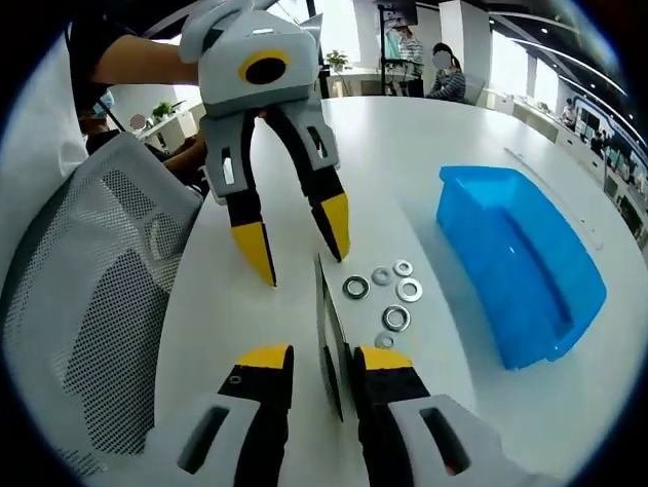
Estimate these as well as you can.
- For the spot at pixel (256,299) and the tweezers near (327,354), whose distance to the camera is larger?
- The spot at pixel (256,299) sits farther back.
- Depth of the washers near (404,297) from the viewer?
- The depth is 140 mm.
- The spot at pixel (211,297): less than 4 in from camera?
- no
